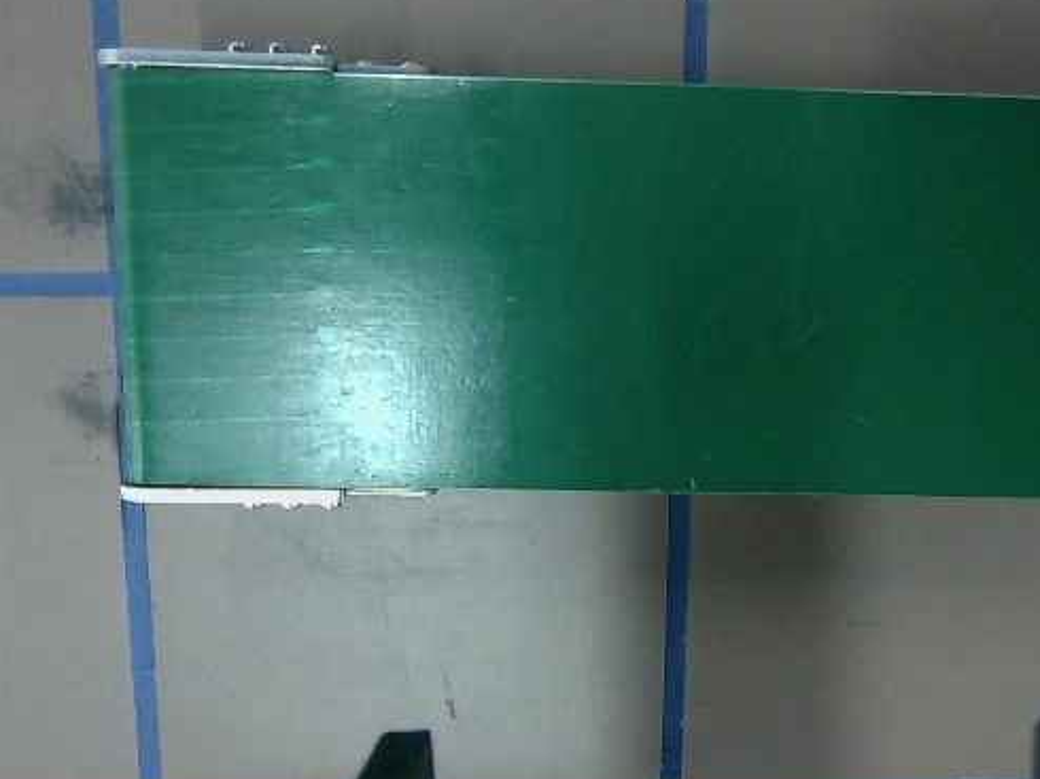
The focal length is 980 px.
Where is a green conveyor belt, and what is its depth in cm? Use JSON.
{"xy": [395, 281], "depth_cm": 35.9}
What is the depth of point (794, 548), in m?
0.452
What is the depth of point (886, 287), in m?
0.370
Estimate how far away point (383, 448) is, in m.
0.366
